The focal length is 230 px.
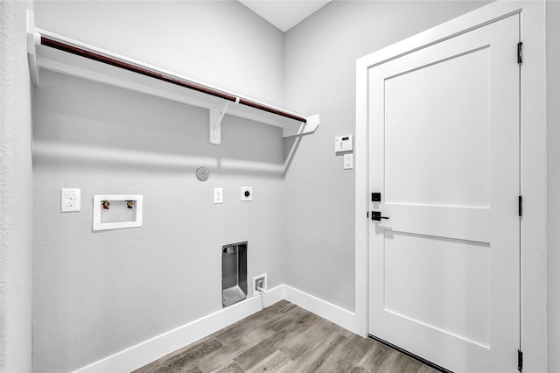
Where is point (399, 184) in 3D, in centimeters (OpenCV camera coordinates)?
(82, -1, 160)

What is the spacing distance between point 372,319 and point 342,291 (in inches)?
10.9

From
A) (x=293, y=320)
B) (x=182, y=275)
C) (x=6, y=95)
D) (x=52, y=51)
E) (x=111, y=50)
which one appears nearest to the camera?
(x=6, y=95)

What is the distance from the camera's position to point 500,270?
1.24 m

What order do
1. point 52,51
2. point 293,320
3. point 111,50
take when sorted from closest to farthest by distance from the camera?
1. point 52,51
2. point 111,50
3. point 293,320

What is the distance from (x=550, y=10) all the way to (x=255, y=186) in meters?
1.91

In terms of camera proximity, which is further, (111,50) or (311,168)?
(311,168)

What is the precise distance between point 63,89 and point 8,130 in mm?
1242

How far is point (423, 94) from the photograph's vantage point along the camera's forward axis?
1.51m

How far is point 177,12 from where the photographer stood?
1618 mm

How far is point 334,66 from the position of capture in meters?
1.97

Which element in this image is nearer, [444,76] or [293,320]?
[444,76]

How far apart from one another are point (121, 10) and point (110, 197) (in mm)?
1110

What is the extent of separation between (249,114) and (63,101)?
1176 millimetres

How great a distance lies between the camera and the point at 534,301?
44.9 inches

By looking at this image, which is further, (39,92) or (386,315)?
(386,315)

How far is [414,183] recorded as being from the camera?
5.07 ft

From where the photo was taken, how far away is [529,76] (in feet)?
3.78

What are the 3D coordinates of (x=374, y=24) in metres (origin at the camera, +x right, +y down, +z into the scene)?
(0.70, -1.19, 1.74)

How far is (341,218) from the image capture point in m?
1.91

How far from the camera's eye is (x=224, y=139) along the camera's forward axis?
187cm

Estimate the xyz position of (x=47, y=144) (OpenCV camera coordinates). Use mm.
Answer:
(-1165, -208, 1176)

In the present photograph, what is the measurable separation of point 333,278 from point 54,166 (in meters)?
1.98
